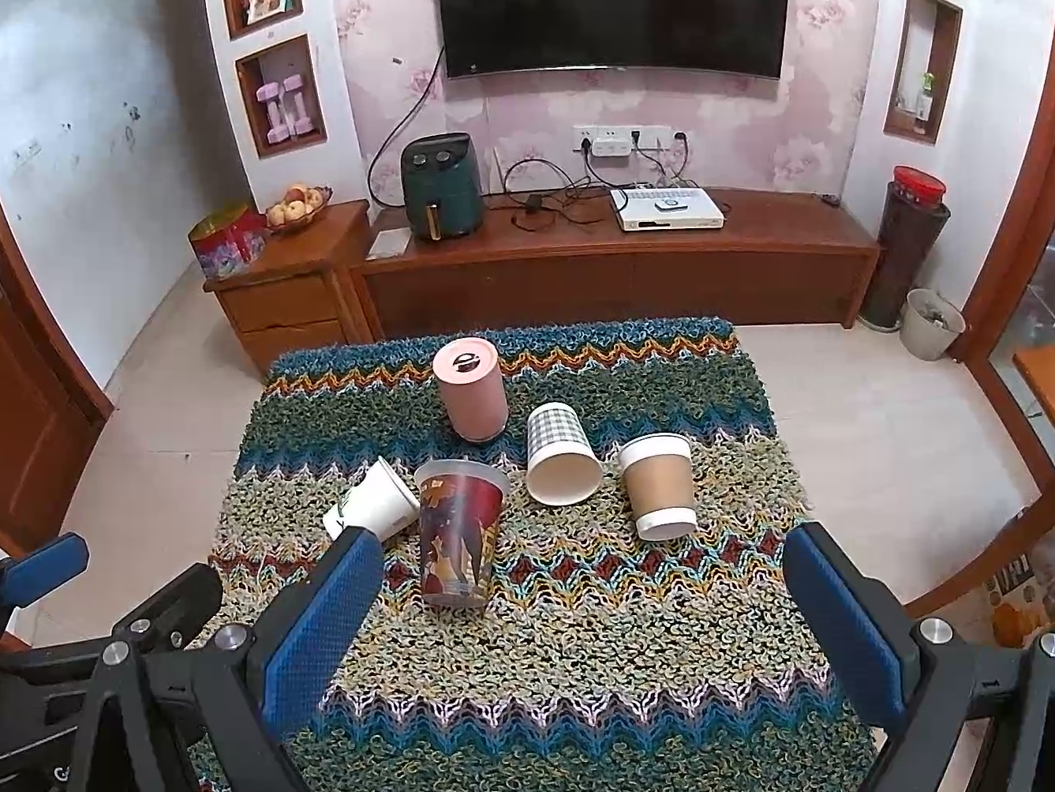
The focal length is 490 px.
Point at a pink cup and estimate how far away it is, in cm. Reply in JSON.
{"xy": [465, 367], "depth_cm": 46.8}
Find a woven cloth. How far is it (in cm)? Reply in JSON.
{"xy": [637, 699], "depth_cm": 34.0}
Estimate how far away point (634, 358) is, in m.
0.607
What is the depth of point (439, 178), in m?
1.244
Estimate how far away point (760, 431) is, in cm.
52.6
